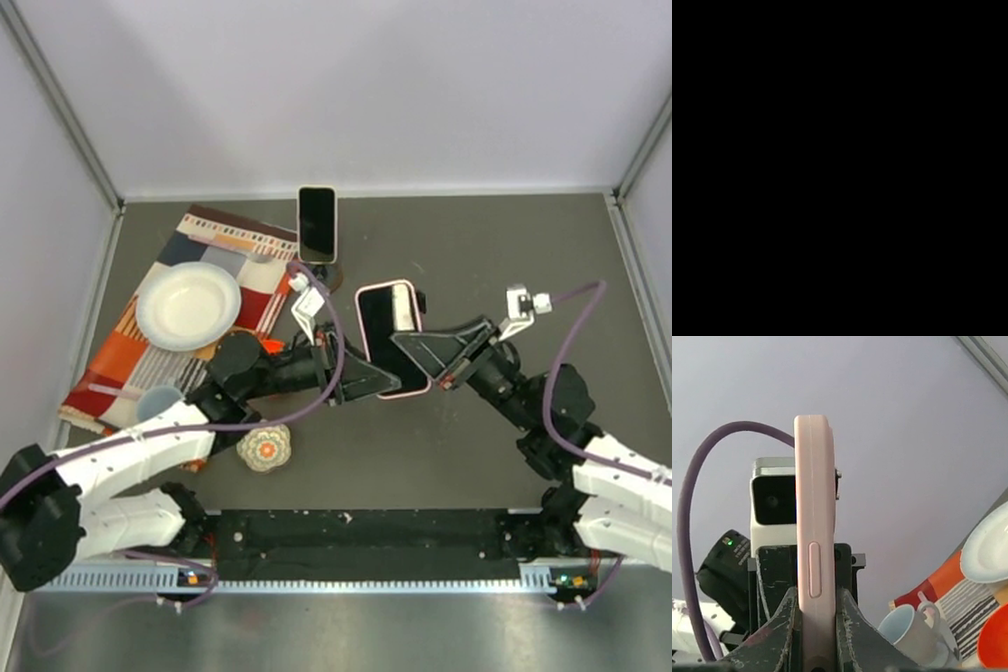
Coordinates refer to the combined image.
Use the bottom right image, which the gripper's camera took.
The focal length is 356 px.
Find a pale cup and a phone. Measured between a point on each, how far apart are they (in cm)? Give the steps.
Pale cup: pixel (914, 630), depth ≈ 53.1 cm
Phone: pixel (816, 509), depth ≈ 11.2 cm
Offset across the image ≈ 18.8 cm
Depth offset = 53.1 - 11.2 = 41.9 cm
Distance = sqrt(offset across the image^2 + depth offset^2) = sqrt(18.8^2 + 41.9^2) = 45.9 cm
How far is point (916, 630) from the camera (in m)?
0.534
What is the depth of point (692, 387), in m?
0.713
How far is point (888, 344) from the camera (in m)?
0.755
